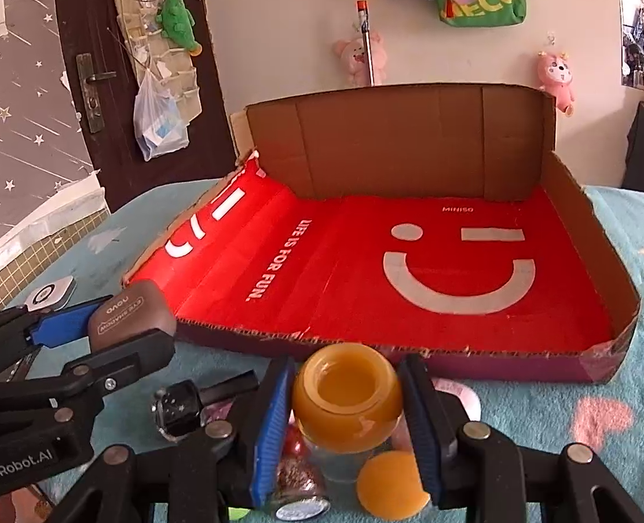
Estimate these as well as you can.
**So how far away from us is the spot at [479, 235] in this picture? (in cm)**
Approximately 32.8 centimetres

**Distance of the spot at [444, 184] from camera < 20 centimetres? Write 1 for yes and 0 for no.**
0

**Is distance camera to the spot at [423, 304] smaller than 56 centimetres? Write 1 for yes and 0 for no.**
1

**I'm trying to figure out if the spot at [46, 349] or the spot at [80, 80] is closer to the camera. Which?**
The spot at [46, 349]

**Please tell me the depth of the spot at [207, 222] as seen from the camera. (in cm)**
Approximately 35.9 centimetres

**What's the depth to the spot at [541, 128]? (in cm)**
Approximately 30.7 centimetres

